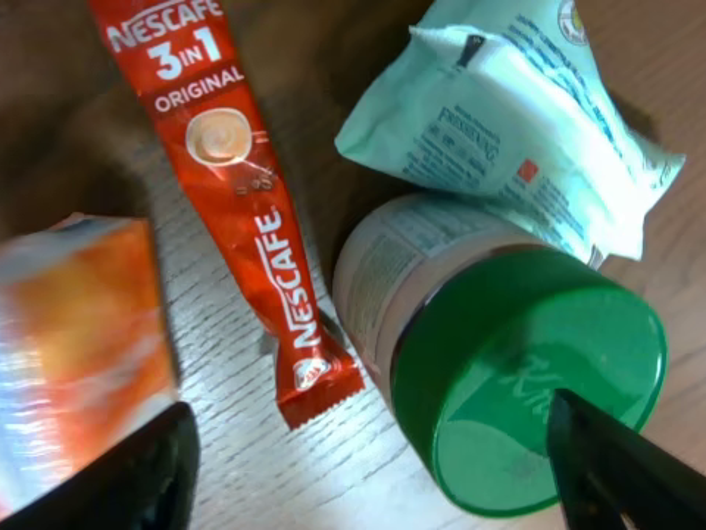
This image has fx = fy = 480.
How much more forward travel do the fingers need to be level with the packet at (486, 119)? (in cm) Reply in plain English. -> The fingertips would come level with the packet at (486, 119) after a forward move of 6.5 cm.
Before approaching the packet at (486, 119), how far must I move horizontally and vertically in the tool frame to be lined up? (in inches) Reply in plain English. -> The sideways and vertical offset from the gripper's axis to the packet at (486, 119) is 1.3 in right and 2.1 in up.
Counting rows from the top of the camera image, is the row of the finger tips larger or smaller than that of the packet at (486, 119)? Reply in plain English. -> The row number is larger for the finger tips.
